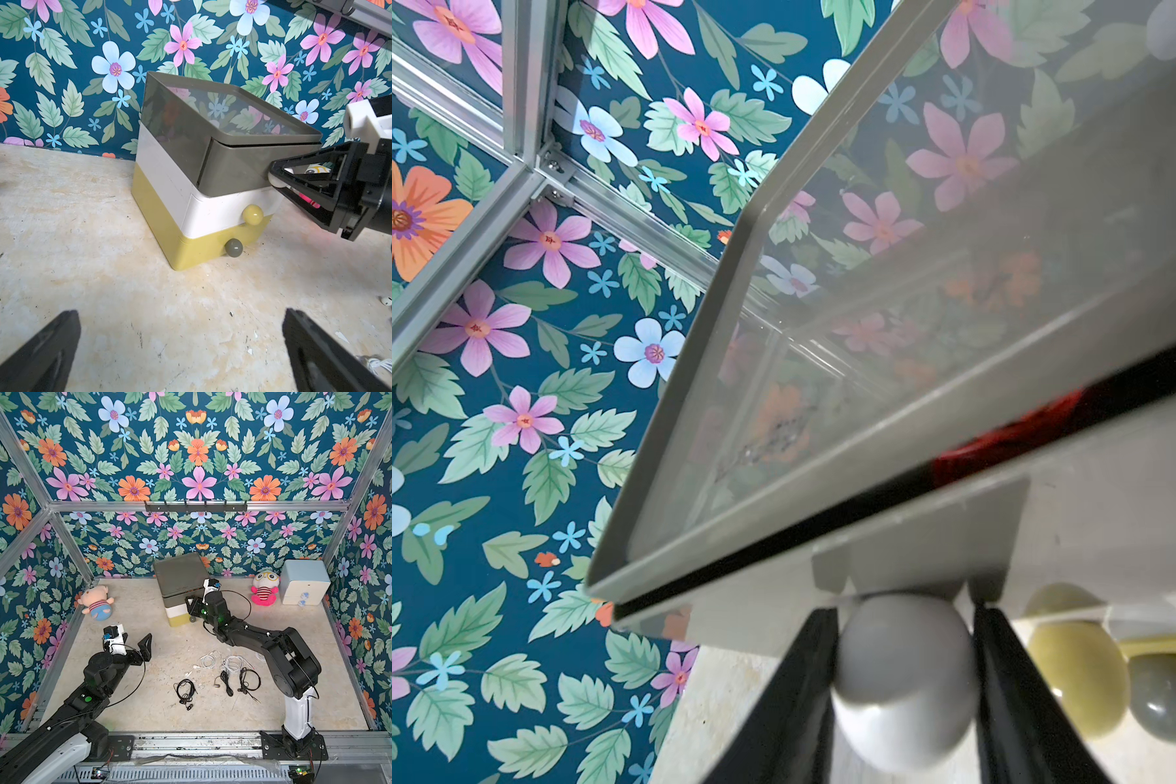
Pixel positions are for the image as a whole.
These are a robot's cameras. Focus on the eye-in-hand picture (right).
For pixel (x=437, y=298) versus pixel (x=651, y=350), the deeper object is pixel (x=651, y=350).
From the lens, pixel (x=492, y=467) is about 597 mm away.
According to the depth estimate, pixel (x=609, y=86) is 471 mm from the camera.
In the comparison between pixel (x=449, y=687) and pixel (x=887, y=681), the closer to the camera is pixel (x=887, y=681).
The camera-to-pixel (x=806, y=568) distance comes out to 85 mm.
